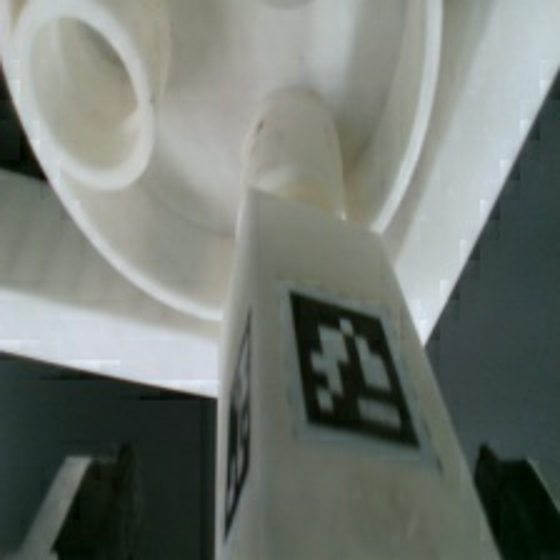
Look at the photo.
The surface at (273, 133) is at a depth of 11.2 centimetres.
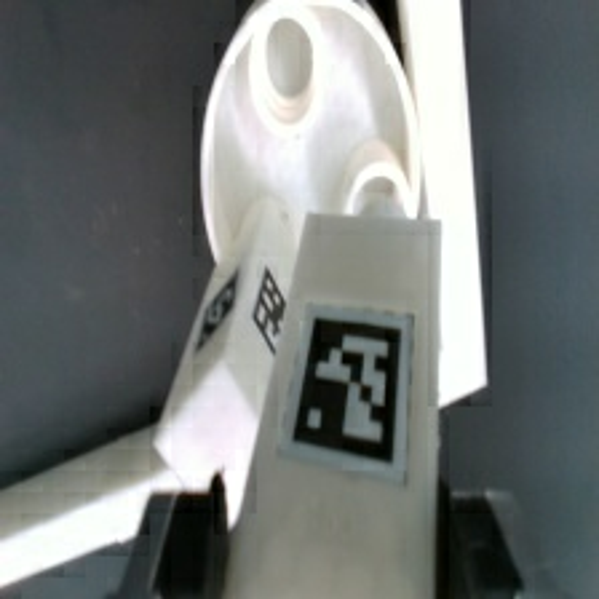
The surface at (38, 576) is at a depth of 31.3 centimetres.
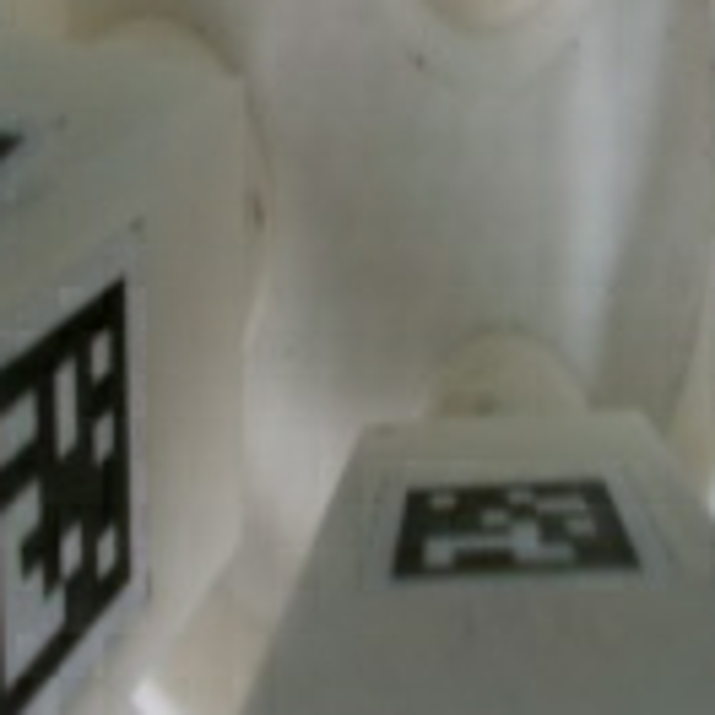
The surface at (24, 685) is at a depth of 8.3 centimetres.
